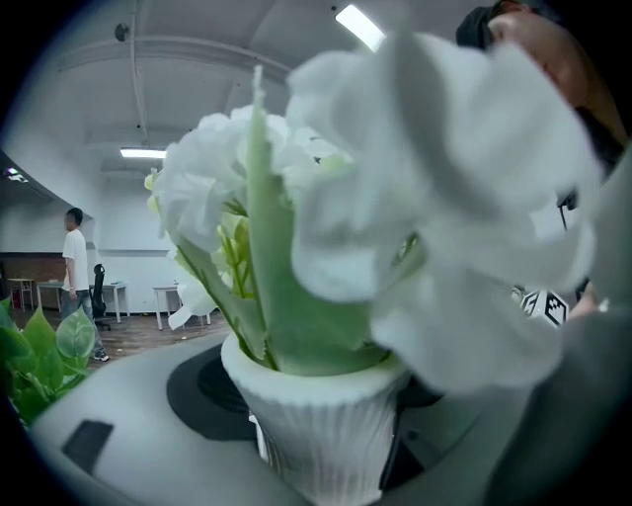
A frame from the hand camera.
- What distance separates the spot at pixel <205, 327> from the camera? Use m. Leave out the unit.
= 2.13
